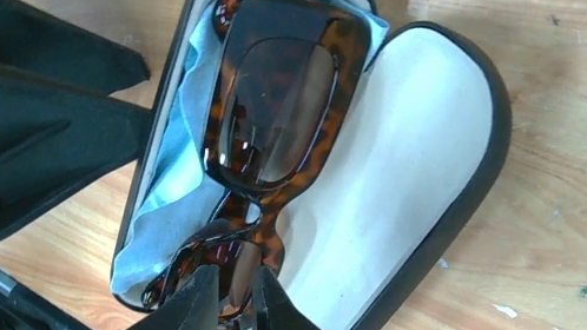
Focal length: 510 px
Estimate how far the case at (378, 216) sits to the left or right of the gripper tips. Tell me briefly.
Answer:
Maybe 5.0 cm right.
How far must the jaws travel forward to reach the level of the case at (378, 216)? Tell me briefly.
Answer:
Roughly 3.3 cm.
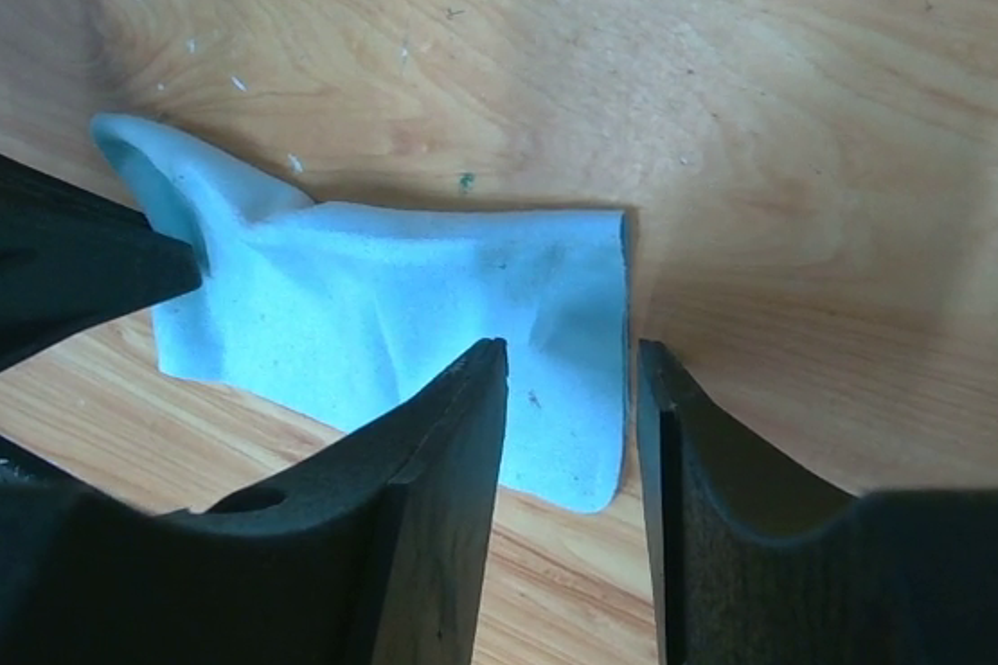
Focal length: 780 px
Estimate how far the cloth at (351, 293) sits to the left or right of the gripper tips. Tell me briefly.
Answer:
Maybe 5.0 cm left.
How far must the jaws travel forward to reach the level of the cloth at (351, 293)? Tell me briefly.
Answer:
Roughly 2.4 cm.
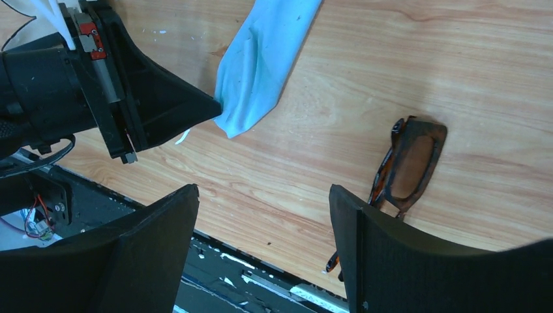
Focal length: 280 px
How far must the jaws travel forward to reach the level of the light blue cloth at (265, 45)? Tell me briefly.
Answer:
Roughly 14.2 cm.
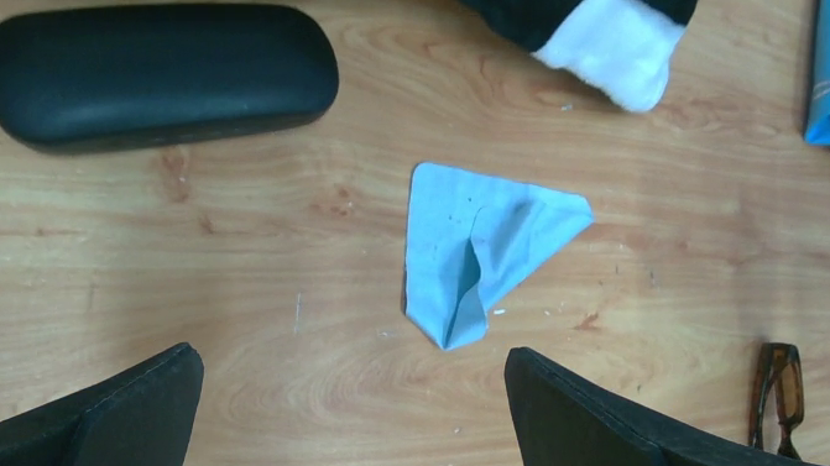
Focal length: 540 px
How far must the jaws travel forward to reach the level of the small light blue cloth at (491, 225)? Tell me briefly.
Answer:
Roughly 16.7 cm.
